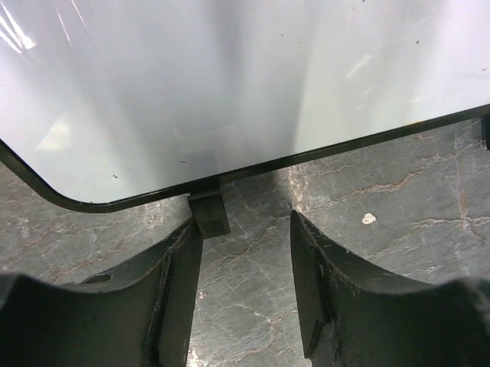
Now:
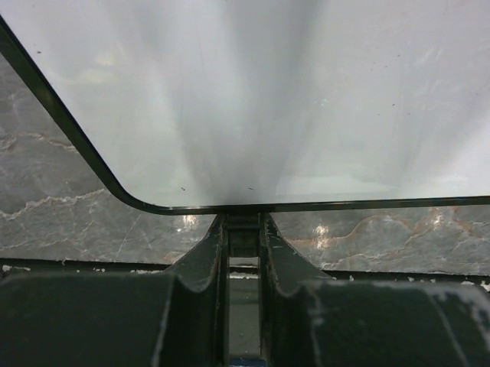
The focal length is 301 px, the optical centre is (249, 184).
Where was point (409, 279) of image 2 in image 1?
out of view
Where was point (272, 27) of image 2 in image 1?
out of view
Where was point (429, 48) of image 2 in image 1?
out of view
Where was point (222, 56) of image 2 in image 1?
out of view
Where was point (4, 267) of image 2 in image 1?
out of view
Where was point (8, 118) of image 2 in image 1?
out of view
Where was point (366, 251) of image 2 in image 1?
out of view
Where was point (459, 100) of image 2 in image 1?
out of view
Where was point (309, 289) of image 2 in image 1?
on the gripper
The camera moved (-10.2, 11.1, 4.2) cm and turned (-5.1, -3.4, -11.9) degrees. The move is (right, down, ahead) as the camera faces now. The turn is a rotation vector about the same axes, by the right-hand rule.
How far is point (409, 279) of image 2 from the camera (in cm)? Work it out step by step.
Same point in image 1: out of view, so can't triangulate
Estimated depth ≈ 16.3 cm
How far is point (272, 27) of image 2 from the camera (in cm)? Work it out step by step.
Same point in image 1: out of view, so can't triangulate
Estimated depth ≈ 7.0 cm
